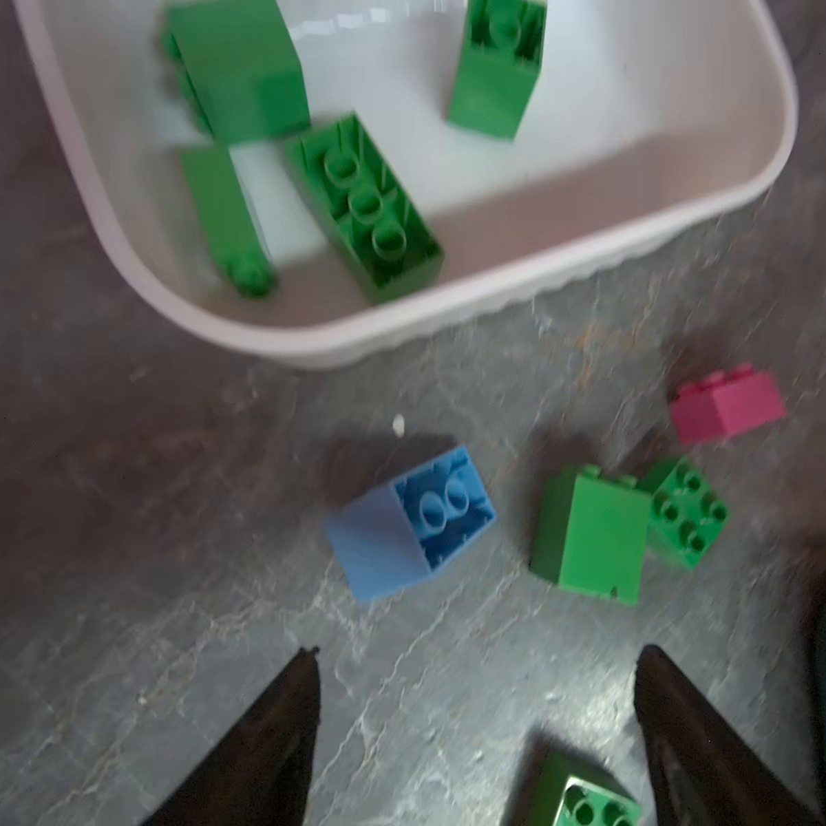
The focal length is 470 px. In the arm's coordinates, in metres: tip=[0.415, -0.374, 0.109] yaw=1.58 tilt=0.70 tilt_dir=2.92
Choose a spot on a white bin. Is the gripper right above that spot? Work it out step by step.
White bin: at (655, 135)
Where the gripper would land: (426, 600)
Offset right in the picture: about 0.111 m
Offset up in the picture: about 0.207 m
Picture right, in the arm's axes = (cos(yaw), sin(yaw)) = (cos(1.58), sin(1.58)) = (-0.009, 1.000)
Picture up, in the arm's axes = (-sin(yaw), cos(yaw)) = (-1.000, -0.009)
Move = offset right * picture right + offset up * picture up = 0.111 * (-0.009, 1.000) + 0.207 * (-1.000, -0.009) = (-0.208, 0.109) m
Goal = tip + move = (0.415, -0.374) + (-0.208, 0.109) = (0.207, -0.265) m
Length of the move = sqrt((-0.208)^2 + 0.109^2) = 0.235 m
Lined up (within 0.02 m)? 0.235 >= 0.02, so no
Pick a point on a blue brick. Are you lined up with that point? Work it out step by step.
Blue brick: at (411, 523)
Where the gripper would land: (426, 600)
Offset right in the picture: about -0.009 m
Offset up in the picture: about 0.028 m
Picture right, in the arm's axes = (cos(yaw), sin(yaw)) = (cos(1.58), sin(1.58)) = (-0.009, 1.000)
Picture up, in the arm's axes = (-sin(yaw), cos(yaw)) = (-1.000, -0.009)
Move = offset right * picture right + offset up * picture up = -0.009 * (-0.009, 1.000) + 0.028 * (-1.000, -0.009) = (-0.028, -0.009) m
Goal = tip + move = (0.415, -0.374) + (-0.028, -0.009) = (0.387, -0.383) m
Length of the move = sqrt((-0.028)^2 + (-0.009)^2) = 0.029 m
Lined up (within 0.02 m)? 0.029 >= 0.02, so no
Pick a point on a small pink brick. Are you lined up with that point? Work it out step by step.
Small pink brick: at (724, 405)
Where the gripper would land: (426, 600)
Offset right in the picture: about 0.119 m
Offset up in the picture: about 0.072 m
Picture right, in the arm's axes = (cos(yaw), sin(yaw)) = (cos(1.58), sin(1.58)) = (-0.009, 1.000)
Picture up, in the arm's axes = (-sin(yaw), cos(yaw)) = (-1.000, -0.009)
Move = offset right * picture right + offset up * picture up = 0.119 * (-0.009, 1.000) + 0.072 * (-1.000, -0.009) = (-0.073, 0.118) m
Goal = tip + move = (0.415, -0.374) + (-0.073, 0.118) = (0.342, -0.256) m
Length of the move = sqrt((-0.073)^2 + 0.118^2) = 0.139 m
Lined up (within 0.02 m)? 0.139 >= 0.02, so no
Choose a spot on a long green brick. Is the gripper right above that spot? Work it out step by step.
Long green brick: at (210, 170)
Where the gripper would land: (426, 600)
Offset right in the picture: about -0.080 m
Offset up in the picture: about 0.138 m
Picture right, in the arm's axes = (cos(yaw), sin(yaw)) = (cos(1.58), sin(1.58)) = (-0.009, 1.000)
Picture up, in the arm's axes = (-sin(yaw), cos(yaw)) = (-1.000, -0.009)
Move = offset right * picture right + offset up * picture up = -0.080 * (-0.009, 1.000) + 0.138 * (-1.000, -0.009) = (-0.137, -0.081) m
Goal = tip + move = (0.415, -0.374) + (-0.137, -0.081) = (0.278, -0.455) m
Length of the move = sqrt((-0.137)^2 + (-0.081)^2) = 0.159 m
Lined up (within 0.02 m)? 0.159 >= 0.02, so no
